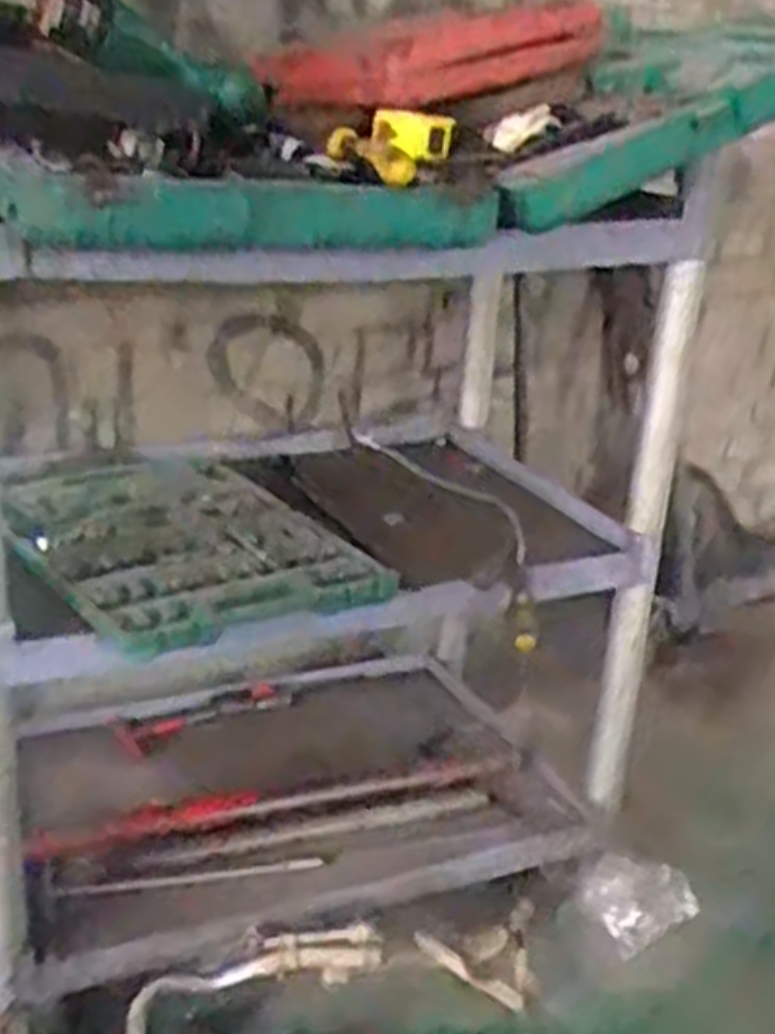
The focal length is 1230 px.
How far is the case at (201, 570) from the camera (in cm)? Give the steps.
Opposite edges: (22, 568), (390, 568)
Physical span ≈ 35.9 cm
Apparent span = 390 - 22 = 368 px
Distance = focal length * physical span / apparent span = 1230 * 35.9 / 368 = 120.0 cm
